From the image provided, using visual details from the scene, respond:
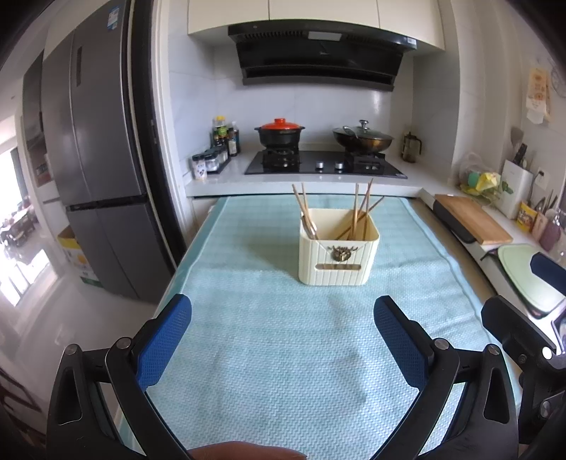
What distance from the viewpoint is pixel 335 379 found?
29.6 cm

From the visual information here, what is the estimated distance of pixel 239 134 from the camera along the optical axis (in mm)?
1272

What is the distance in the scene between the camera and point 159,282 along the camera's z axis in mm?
1135

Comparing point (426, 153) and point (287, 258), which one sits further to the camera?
point (426, 153)

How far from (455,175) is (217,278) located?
1.16 metres

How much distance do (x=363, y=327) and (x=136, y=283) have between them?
1371 mm

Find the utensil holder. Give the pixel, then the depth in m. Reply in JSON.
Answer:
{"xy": [339, 247], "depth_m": 0.409}

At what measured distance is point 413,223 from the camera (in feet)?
2.23

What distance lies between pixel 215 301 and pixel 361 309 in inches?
12.15

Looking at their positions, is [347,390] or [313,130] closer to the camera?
[347,390]

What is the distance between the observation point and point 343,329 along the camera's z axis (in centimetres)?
37.5

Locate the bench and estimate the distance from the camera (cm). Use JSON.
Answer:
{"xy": [269, 354], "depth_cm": 34.5}

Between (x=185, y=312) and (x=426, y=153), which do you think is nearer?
(x=185, y=312)

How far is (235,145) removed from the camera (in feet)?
3.98

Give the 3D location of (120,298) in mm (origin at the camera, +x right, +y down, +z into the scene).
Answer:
(-1239, 495, 1305)

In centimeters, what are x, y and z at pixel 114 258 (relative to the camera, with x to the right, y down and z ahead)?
(-104.0, 15.3, 107.3)

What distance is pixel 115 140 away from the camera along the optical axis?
679mm

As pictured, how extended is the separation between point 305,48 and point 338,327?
1207mm

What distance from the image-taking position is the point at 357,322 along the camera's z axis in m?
0.38
